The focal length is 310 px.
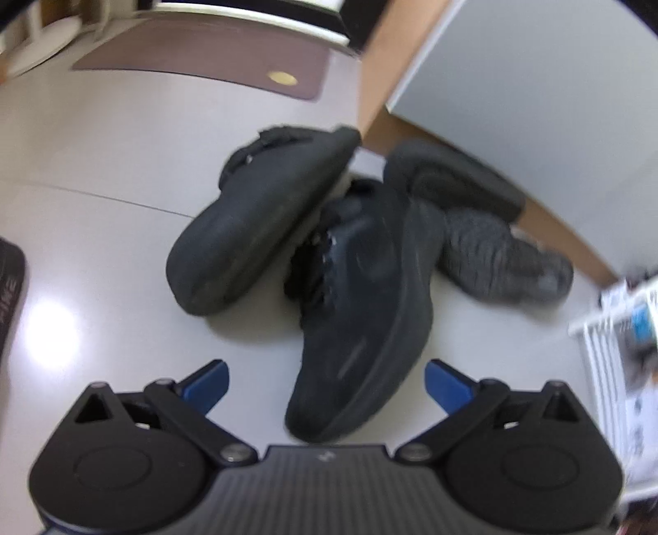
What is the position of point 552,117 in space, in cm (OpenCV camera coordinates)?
(35.1, -26.6, 31.5)

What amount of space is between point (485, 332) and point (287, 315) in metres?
0.300

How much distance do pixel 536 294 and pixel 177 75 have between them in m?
0.742

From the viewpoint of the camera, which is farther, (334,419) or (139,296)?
(139,296)

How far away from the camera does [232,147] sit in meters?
0.378

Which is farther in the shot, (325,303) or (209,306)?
(325,303)

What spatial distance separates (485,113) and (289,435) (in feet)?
1.620

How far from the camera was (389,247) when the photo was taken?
0.277m

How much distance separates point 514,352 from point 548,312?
18.2 centimetres

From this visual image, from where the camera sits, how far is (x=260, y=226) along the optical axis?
21.9 cm

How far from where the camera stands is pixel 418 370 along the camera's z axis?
0.346 metres

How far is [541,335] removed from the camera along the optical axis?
0.469 m

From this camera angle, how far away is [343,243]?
277 millimetres

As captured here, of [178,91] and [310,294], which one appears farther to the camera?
[178,91]

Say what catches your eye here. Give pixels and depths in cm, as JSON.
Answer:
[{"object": "grey shoe", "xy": [502, 259], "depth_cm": 39.7}]

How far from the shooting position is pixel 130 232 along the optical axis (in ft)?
0.935

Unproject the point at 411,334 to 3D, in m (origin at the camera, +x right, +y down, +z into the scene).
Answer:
(0.067, 0.035, 0.229)

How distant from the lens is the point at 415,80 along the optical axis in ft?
1.095
